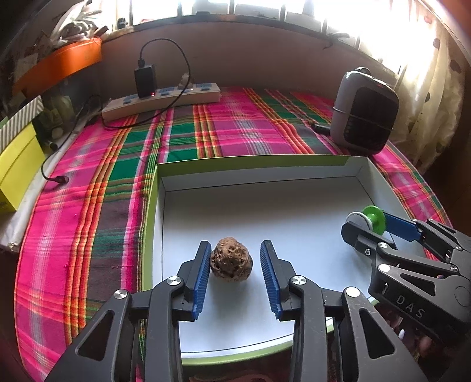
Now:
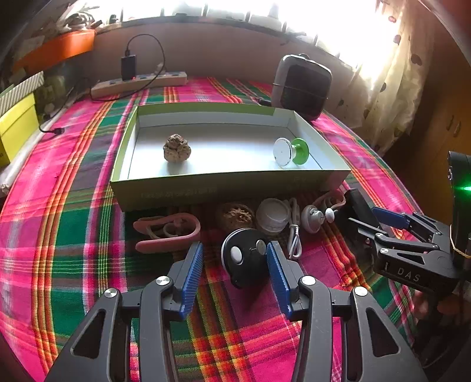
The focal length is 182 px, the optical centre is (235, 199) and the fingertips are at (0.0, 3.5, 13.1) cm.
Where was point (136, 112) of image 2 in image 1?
[157, 171]
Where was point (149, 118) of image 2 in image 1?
[178, 180]
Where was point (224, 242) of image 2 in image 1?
out of view
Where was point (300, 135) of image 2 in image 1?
[375, 197]
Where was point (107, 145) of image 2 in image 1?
[123, 220]
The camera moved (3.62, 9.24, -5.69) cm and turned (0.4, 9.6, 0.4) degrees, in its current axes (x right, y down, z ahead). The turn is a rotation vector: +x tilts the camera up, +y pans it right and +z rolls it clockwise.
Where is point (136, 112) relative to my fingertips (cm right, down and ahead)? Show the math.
Match in image 1: (157, 171)
Lens distortion: too large to triangulate
Depth by eye ≈ 18.6 cm
Right of the camera ≈ -12.5 cm
Down from the camera ≈ -11.1 cm
Offset = (right, down, depth) - fingertips = (-12.5, -11.1, 18.6) - (0.0, 3.5, 13.1) = (-12.5, -14.6, 5.5) cm
If I closed now, would that point be between the fingertips? no
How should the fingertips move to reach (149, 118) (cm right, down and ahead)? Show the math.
Match in image 1: (178, 180)
Lens distortion: too large to triangulate
Depth by eye ≈ 20.7 cm
Right of the camera ≈ -11.4 cm
Down from the camera ≈ -10.9 cm
Offset = (right, down, depth) - fingertips = (-11.4, -10.9, 20.7) - (0.0, 3.5, 13.1) = (-11.4, -14.4, 7.6) cm
If I closed now, would that point be between the fingertips? no
